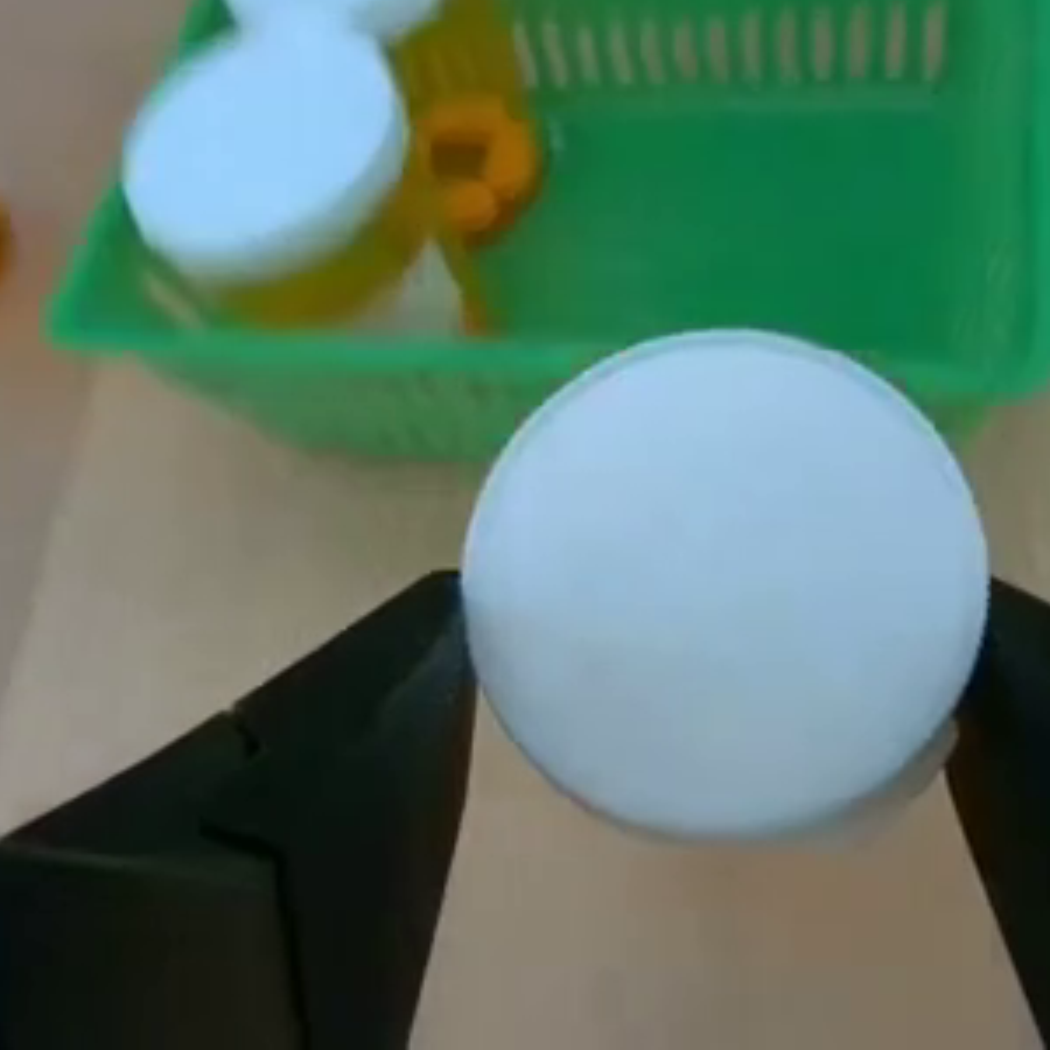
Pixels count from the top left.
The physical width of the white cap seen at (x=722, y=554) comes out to 4.4 cm.
